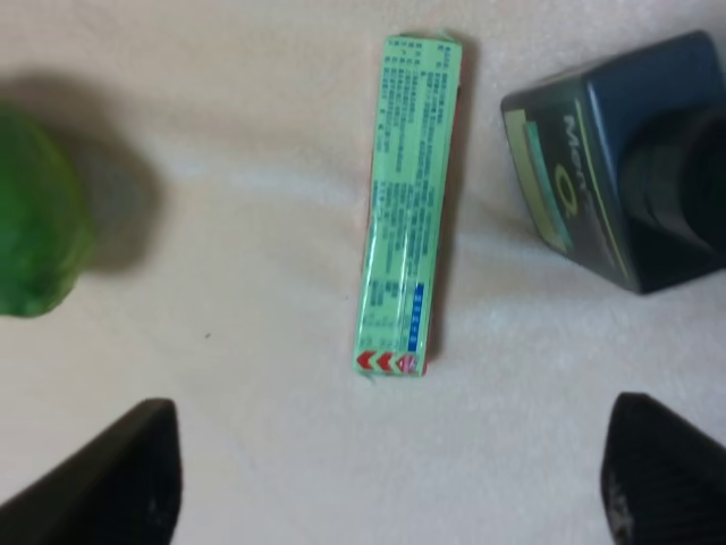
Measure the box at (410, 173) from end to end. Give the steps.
Real size ≈ 12.6 cm
Opposite edges: (391, 375), (423, 38)
Size in the image = √((423 - 391)² + (375 - 38)²) = 339 px
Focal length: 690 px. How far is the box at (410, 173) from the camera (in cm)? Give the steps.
Depth = focal length · real size / size in the image = 690 · 12.6 / 339 = 25.6 cm
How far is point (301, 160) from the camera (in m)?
0.268
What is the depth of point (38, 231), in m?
0.220
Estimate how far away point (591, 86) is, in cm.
17.0
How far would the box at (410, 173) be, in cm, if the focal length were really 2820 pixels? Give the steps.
Depth = focal length · real size / size in the image = 2820 · 12.6 / 339 = 104.8 cm
